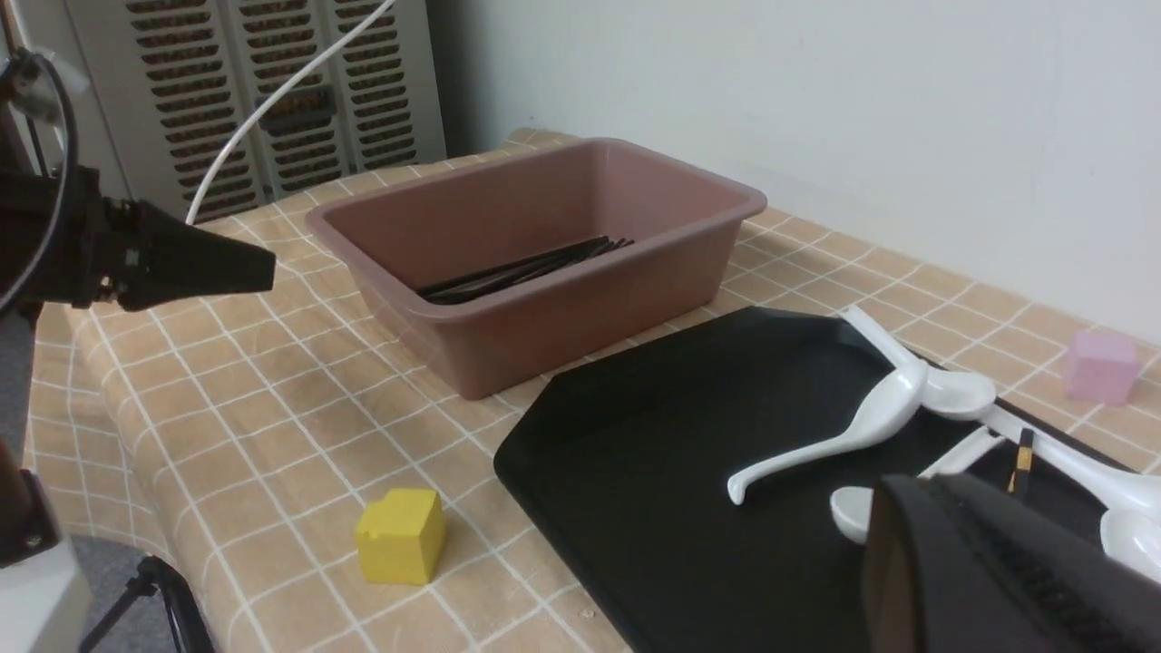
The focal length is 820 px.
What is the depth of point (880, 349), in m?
0.58
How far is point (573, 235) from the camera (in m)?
0.81
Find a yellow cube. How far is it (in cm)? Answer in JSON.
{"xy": [402, 535], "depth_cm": 42.8}
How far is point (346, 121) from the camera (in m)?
1.10
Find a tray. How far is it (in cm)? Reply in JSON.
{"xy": [654, 453], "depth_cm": 52.4}
